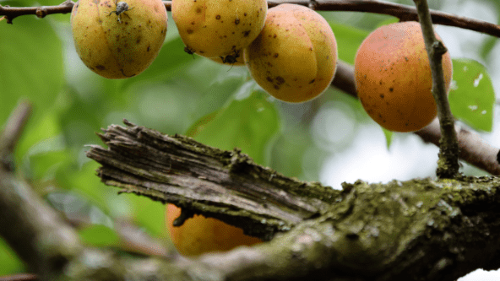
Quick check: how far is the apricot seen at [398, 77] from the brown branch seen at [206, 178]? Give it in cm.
Straight line: 9.9 centimetres.
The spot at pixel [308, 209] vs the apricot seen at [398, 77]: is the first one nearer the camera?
Yes
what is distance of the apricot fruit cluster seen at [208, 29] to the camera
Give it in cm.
The depth is 31.1 centimetres.
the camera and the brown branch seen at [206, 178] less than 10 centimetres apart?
No
